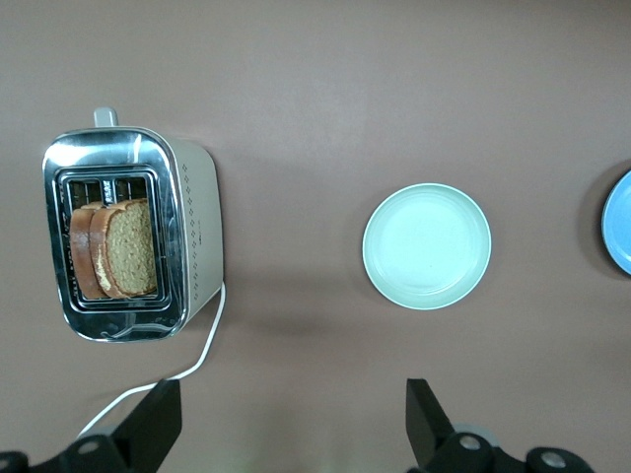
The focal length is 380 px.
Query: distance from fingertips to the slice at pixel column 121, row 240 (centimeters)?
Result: 32.1
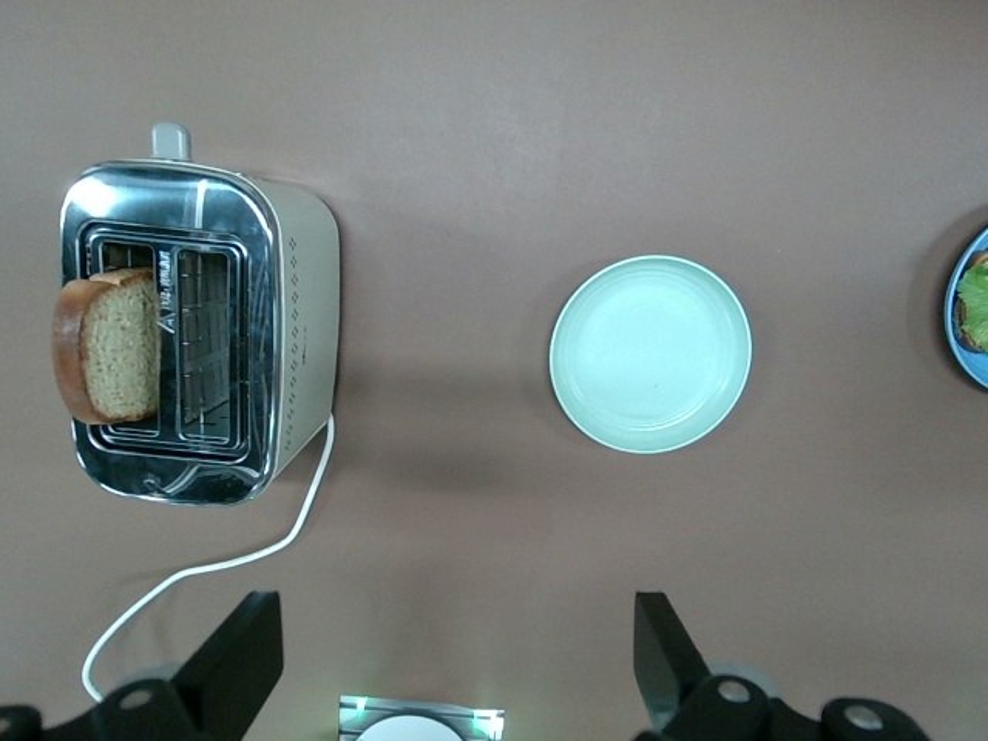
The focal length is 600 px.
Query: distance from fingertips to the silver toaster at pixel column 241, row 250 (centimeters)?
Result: 33.4
